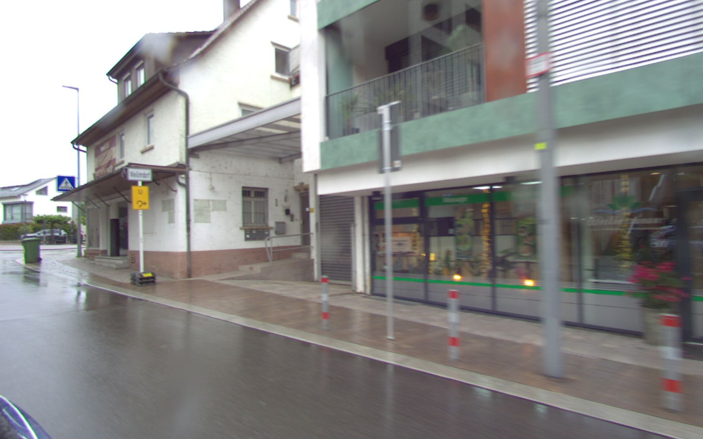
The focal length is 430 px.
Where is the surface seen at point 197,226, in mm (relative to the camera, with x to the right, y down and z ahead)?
(-4586, 210, 12882)

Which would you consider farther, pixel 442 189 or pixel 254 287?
pixel 254 287

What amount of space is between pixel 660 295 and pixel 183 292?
11.4 m

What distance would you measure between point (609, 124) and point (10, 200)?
7878 cm

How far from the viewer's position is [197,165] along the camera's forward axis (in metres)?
13.0

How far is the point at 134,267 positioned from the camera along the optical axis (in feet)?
50.3

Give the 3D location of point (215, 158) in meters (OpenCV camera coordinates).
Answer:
(-4.23, -1.85, 13.41)

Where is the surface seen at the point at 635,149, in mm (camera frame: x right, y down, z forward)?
(3515, -846, 5151)

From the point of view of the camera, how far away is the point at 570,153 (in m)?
5.70

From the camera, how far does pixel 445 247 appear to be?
29.8 feet

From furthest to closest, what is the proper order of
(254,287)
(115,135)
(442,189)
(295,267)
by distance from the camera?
(115,135), (295,267), (254,287), (442,189)

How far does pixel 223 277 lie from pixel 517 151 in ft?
30.3

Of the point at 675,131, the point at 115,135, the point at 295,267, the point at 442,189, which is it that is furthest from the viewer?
the point at 115,135

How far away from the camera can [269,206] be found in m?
14.6

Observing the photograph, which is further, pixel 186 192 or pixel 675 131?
pixel 186 192

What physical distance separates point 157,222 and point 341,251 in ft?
19.6

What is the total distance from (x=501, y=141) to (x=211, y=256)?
9628 mm

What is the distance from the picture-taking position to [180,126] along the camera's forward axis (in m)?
12.8

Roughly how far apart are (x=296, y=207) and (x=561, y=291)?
10054 millimetres

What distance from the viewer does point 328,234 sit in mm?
13867

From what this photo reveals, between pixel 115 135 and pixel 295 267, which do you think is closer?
pixel 295 267

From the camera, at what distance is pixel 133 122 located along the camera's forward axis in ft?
52.4

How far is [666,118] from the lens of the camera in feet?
16.3
